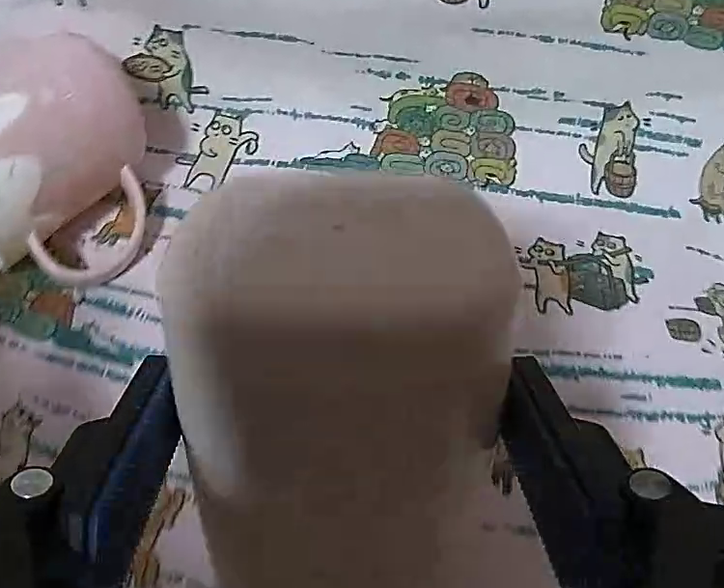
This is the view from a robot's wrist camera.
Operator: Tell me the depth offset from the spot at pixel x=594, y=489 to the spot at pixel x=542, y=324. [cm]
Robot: by 15.9 centimeters
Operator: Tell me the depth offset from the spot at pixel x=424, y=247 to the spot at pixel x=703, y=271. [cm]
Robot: by 15.4 centimeters
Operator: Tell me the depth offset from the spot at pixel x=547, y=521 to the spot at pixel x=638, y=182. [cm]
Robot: by 19.9 centimeters
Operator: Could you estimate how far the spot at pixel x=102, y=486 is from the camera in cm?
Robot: 8.1 centimeters, roughly.
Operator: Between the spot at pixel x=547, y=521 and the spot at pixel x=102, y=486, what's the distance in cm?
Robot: Roughly 7.0 centimeters.
